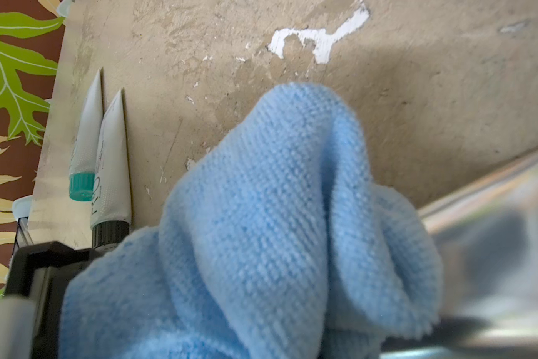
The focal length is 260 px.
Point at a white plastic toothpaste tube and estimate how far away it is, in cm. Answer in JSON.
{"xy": [81, 171], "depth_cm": 27.2}
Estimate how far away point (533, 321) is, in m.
0.082
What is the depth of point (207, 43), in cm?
20.4
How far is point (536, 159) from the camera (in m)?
0.085
